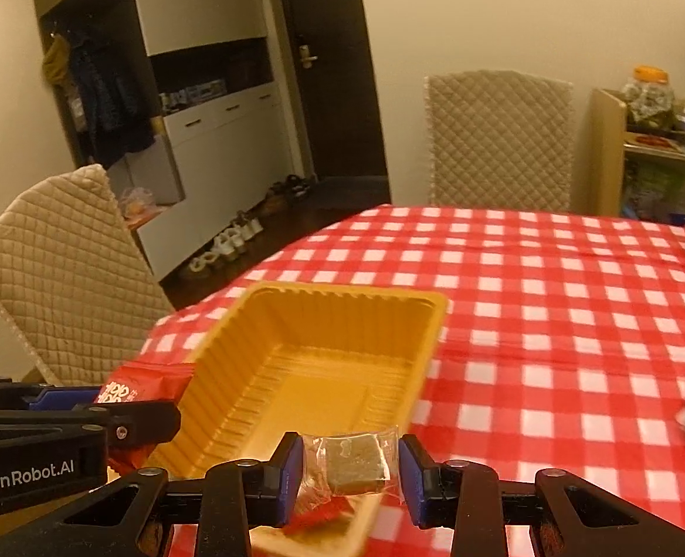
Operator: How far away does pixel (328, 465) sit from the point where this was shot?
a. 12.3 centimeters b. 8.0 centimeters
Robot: a
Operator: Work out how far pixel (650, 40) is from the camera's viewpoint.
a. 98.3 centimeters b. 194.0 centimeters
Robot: a
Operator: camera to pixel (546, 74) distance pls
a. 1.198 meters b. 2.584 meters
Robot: a
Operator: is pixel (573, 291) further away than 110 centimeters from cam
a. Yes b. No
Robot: b
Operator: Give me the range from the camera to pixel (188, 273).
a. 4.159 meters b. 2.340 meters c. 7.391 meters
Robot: b
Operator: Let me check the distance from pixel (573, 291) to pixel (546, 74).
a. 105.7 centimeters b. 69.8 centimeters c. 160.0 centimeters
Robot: a
